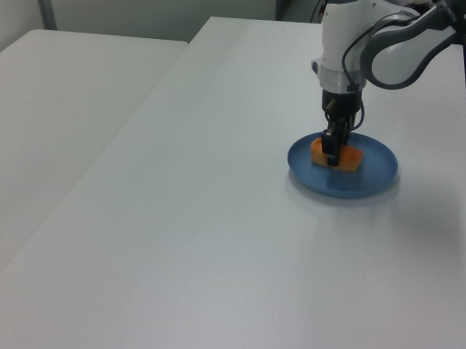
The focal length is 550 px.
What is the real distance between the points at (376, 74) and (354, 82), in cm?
11.9
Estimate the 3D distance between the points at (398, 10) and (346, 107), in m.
0.200
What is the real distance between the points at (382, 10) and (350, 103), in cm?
18.5
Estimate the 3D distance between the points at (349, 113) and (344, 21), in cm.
19.3
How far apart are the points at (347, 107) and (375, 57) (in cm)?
18.0
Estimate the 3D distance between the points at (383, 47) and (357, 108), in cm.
20.6
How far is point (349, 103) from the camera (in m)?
1.070
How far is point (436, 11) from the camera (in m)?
0.850
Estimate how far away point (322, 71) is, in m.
1.061
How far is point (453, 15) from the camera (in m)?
0.843
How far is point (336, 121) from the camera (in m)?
1.095
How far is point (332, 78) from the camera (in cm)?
104.2
